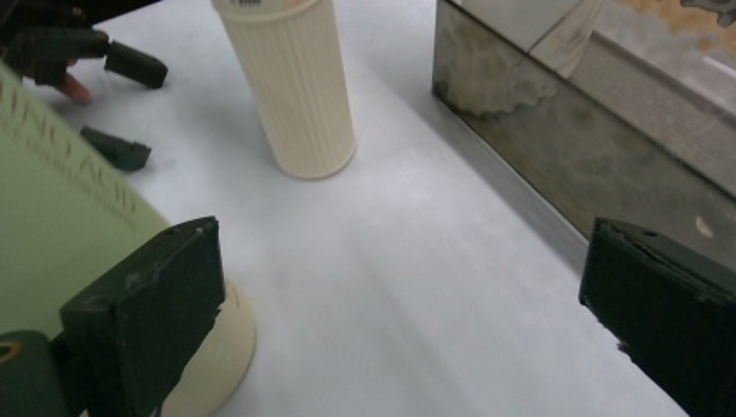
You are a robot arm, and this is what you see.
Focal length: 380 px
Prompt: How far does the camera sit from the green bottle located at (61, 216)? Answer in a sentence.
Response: From the lens, the green bottle located at (61, 216) is about 8.5 cm away.

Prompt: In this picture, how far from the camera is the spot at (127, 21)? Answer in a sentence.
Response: Along the camera's viewing axis, the spot at (127, 21) is 36.4 cm out.

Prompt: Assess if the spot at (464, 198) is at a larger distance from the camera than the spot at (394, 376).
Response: yes

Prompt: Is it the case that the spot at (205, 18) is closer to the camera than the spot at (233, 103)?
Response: no

